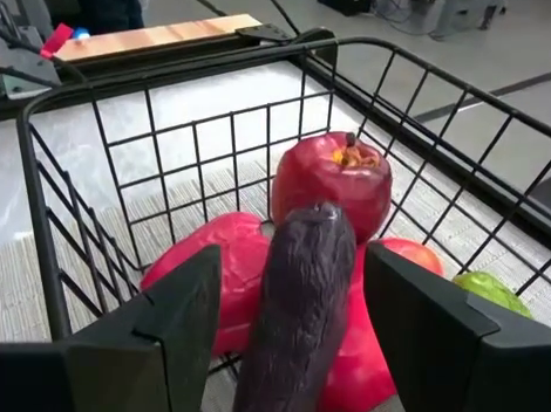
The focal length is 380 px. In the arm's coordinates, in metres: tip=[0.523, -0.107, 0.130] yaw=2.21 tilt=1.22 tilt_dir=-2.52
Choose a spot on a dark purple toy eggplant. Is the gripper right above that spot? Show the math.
Dark purple toy eggplant: pixel (301, 283)
Where the gripper would land: (289, 355)
Error right in the image ≈ 0.005 m
Error up in the image ≈ 0.022 m
Image right, in the arm's axes = (cos(yaw), sin(yaw)) = (cos(2.21), sin(2.21)) = (-0.597, 0.803)
Image up, in the arm's axes = (-sin(yaw), cos(yaw)) = (-0.803, -0.597)
Move = error right × image right + error up × image up = 0.005 × (-0.597, 0.803) + 0.022 × (-0.803, -0.597) = (-0.021, -0.009) m
Goal = tip + move = (0.523, -0.107) + (-0.021, -0.009) = (0.502, -0.116) m
Length of the move = √((-0.021)² + (-0.009)²) = 0.023 m
Lined up (within 0.02 m)? 0.023 ≥ 0.02, so no
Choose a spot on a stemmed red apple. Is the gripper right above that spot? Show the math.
Stemmed red apple: pixel (332, 178)
Where the gripper would land: (289, 355)
Error right in the image ≈ 0.028 m
Error up in the image ≈ 0.099 m
Image right, in the arm's axes = (cos(yaw), sin(yaw)) = (cos(2.21), sin(2.21)) = (-0.597, 0.803)
Image up, in the arm's axes = (-sin(yaw), cos(yaw)) = (-0.803, -0.597)
Move = error right × image right + error up × image up = 0.028 × (-0.597, 0.803) + 0.099 × (-0.803, -0.597) = (-0.096, -0.037) m
Goal = tip + move = (0.523, -0.107) + (-0.096, -0.037) = (0.427, -0.144) m
Length of the move = √((-0.096)² + (-0.037)²) = 0.103 m
Lined up (within 0.02 m)? 0.103 ≥ 0.02, so no
